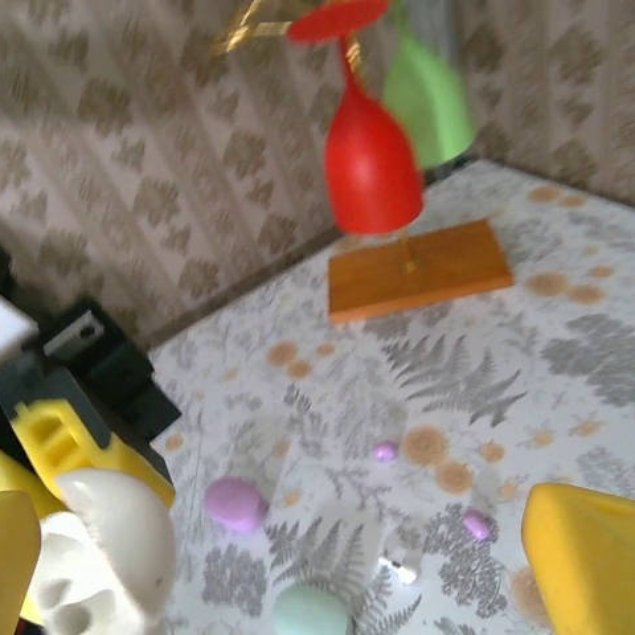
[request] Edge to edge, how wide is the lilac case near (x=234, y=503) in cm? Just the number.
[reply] 5.8
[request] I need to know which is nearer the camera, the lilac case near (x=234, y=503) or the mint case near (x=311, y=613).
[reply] mint case
